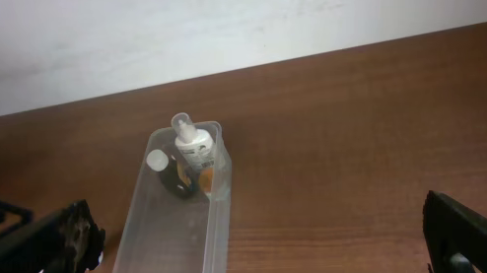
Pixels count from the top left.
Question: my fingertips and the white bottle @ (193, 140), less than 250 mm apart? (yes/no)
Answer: no

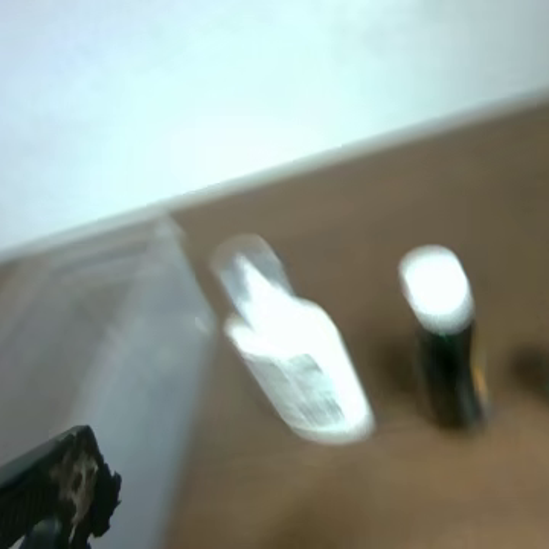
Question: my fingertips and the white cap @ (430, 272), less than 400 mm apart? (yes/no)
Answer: yes

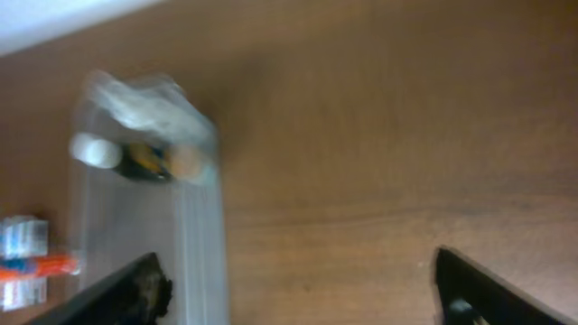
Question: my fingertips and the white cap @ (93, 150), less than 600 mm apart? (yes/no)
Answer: yes

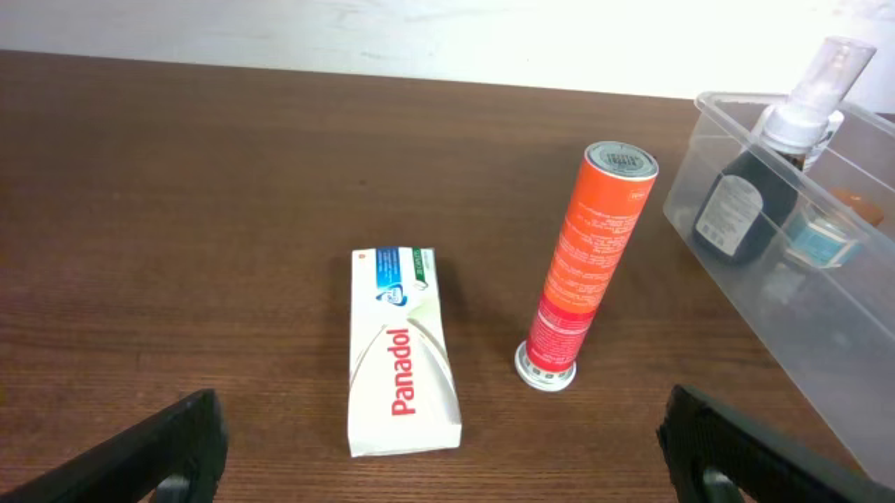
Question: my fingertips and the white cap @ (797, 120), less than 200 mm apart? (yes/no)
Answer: no

